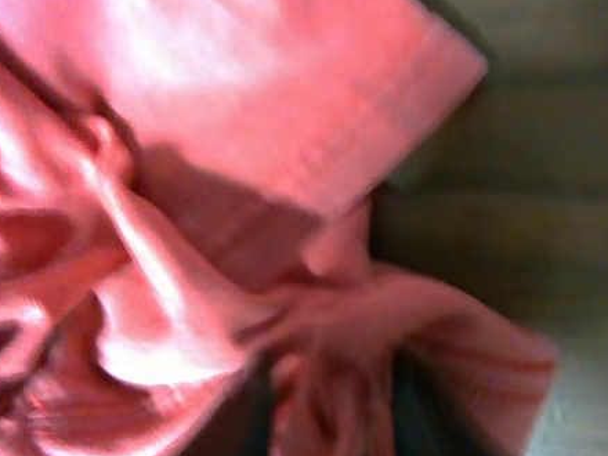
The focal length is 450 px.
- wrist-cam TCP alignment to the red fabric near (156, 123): 5.0 centimeters left, 4.3 centimeters up
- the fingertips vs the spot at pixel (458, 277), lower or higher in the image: lower
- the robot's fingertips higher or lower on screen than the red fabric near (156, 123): lower
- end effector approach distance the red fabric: 5.6 centimeters
